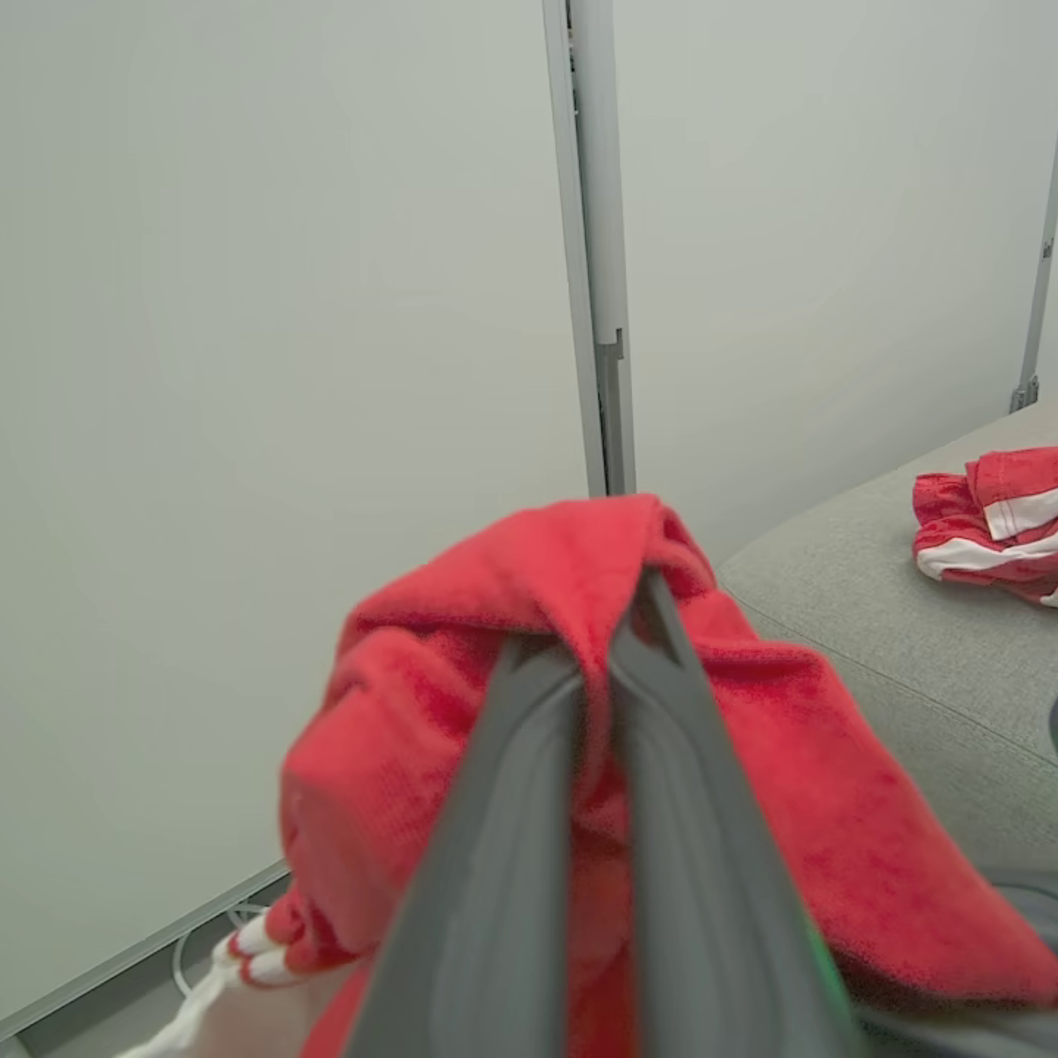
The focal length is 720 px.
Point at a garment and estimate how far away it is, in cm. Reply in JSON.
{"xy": [1036, 523], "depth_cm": 48.6}
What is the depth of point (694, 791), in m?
0.063
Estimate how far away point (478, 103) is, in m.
0.627
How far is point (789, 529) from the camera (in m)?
0.678
